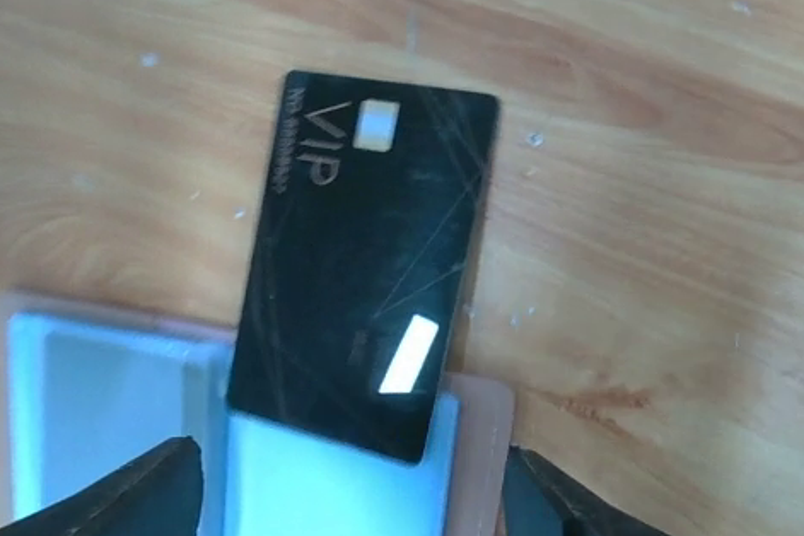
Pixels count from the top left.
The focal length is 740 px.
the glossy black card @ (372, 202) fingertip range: 6.1 centimeters
